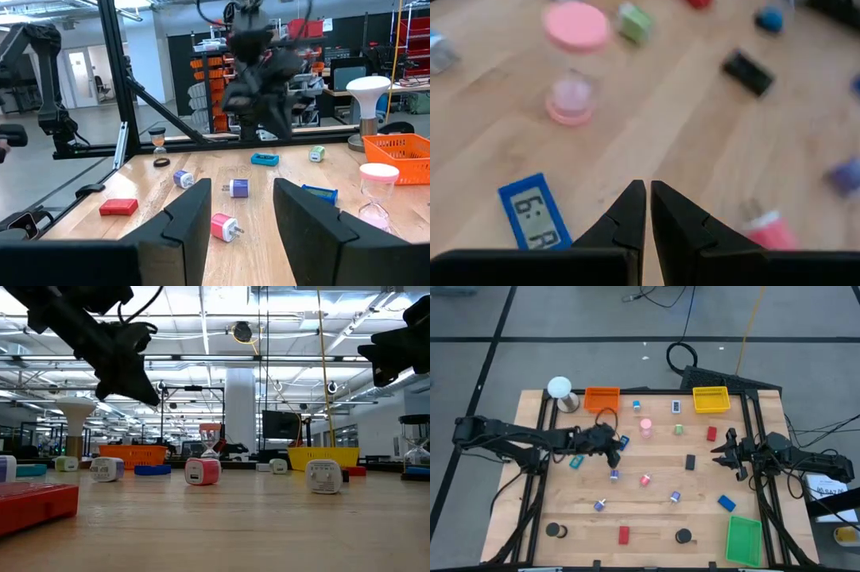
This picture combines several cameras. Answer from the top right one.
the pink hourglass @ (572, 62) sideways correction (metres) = left by 0.062
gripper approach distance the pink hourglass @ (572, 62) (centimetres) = 20.9
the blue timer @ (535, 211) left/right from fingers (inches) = left by 2.9
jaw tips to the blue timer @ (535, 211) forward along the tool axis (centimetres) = 7.6
